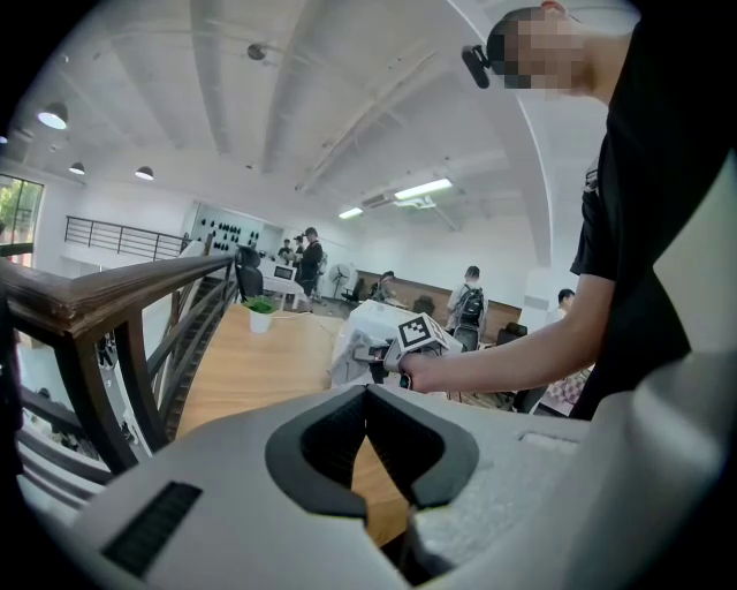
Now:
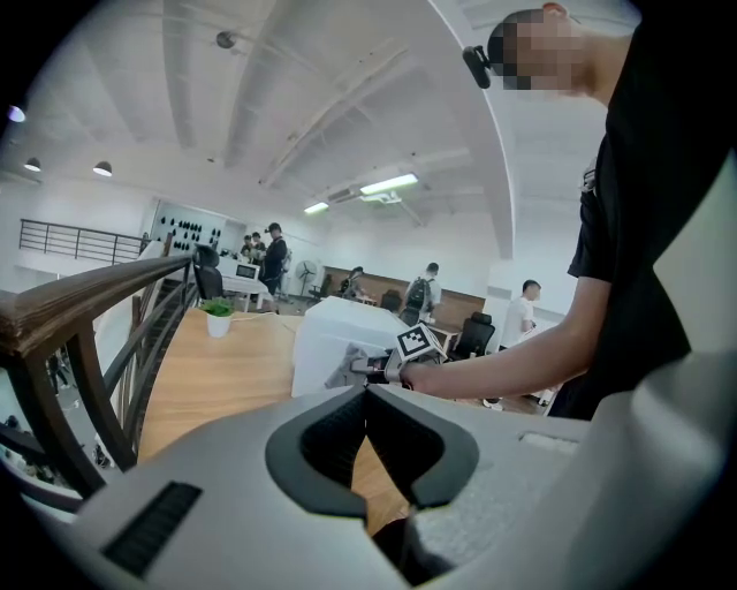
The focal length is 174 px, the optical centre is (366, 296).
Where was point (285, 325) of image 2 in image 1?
[321, 325]
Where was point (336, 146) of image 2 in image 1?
[370, 153]
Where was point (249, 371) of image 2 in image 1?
[288, 366]
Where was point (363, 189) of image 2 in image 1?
[397, 194]
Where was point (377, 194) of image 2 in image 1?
[411, 199]
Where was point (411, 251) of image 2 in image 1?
[447, 256]
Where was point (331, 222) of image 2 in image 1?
[365, 227]
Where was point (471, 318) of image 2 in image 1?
[506, 329]
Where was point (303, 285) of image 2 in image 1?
[336, 287]
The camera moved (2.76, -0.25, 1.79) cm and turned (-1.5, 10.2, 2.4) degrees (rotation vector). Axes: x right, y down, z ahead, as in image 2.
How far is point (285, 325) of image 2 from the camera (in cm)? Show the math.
Same point in image 1: (321, 325)
Lens distortion: small
With the camera's turn undone = (321, 325) rotated by (1.5, -10.2, -2.4) degrees = (288, 325)
Disparity in x = 288 − 285 = 3 px, too small to triangulate
Depth ≈ 100.4 cm
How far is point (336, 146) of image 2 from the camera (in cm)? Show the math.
Same point in image 1: (370, 153)
Lens distortion: too large to triangulate
Depth ≈ 265.9 cm
